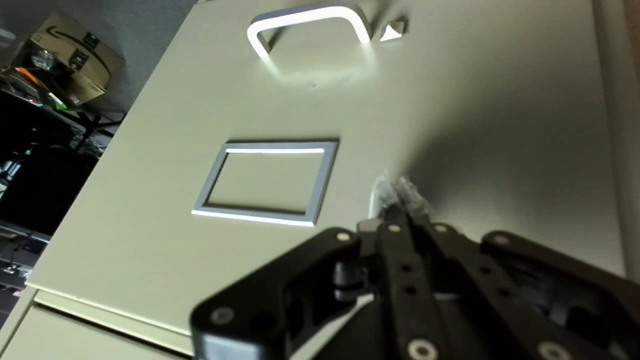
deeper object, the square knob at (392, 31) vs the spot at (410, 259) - The square knob at (392, 31)
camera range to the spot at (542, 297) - 10.4 cm
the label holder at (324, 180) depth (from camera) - 20.4 cm
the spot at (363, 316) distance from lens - 8.6 cm
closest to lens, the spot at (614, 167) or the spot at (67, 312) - The spot at (614, 167)
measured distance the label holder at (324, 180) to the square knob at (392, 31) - 11.3 cm
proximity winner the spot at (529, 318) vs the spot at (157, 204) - The spot at (529, 318)
